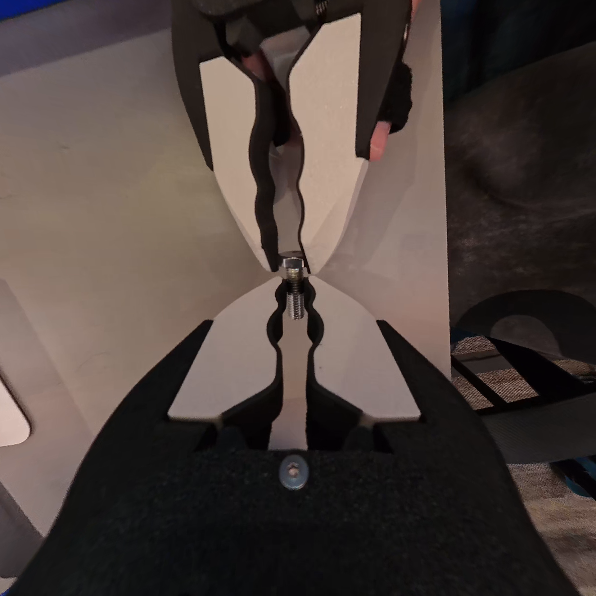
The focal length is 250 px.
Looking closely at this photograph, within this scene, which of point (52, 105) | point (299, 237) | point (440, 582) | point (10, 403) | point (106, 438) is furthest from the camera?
point (10, 403)

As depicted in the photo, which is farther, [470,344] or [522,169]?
[470,344]

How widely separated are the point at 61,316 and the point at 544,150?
1.509ft

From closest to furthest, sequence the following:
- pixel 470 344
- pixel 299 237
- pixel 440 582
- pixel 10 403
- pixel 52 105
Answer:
pixel 440 582 → pixel 299 237 → pixel 52 105 → pixel 10 403 → pixel 470 344

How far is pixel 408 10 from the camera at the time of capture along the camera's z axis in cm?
7.6

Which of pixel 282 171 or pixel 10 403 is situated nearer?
pixel 282 171

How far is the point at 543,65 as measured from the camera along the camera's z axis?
0.198 metres

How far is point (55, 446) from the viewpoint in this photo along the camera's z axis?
0.308 meters

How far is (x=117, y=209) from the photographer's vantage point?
222mm

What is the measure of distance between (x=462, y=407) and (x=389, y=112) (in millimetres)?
115

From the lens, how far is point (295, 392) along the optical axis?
27.6cm

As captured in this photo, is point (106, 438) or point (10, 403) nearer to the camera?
point (106, 438)

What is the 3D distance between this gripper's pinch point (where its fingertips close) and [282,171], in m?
0.118

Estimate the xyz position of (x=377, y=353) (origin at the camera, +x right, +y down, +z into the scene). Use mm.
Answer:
(26, 18, 80)

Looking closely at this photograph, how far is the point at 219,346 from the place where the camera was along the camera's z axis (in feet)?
0.272

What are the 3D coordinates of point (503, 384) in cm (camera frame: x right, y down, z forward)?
(89.8, 37.7, 109.2)

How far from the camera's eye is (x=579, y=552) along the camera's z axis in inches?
55.67

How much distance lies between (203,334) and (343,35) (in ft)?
0.363

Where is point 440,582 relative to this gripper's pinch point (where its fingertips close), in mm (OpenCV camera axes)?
(22, 52, -106)

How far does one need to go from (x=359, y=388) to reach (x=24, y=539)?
0.605 metres

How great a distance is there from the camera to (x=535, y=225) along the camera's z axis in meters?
0.238

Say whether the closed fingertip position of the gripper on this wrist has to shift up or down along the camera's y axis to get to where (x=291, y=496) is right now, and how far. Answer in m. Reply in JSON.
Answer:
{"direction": "down", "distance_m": 0.046}

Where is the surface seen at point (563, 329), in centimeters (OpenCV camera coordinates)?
(21.7, 2.6, 20.4)

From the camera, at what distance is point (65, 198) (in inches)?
8.65

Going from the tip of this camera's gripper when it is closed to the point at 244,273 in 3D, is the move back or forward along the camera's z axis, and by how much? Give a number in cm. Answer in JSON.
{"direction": "forward", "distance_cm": 9.4}

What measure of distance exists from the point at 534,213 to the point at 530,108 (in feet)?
0.286

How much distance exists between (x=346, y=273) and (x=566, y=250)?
0.200 meters
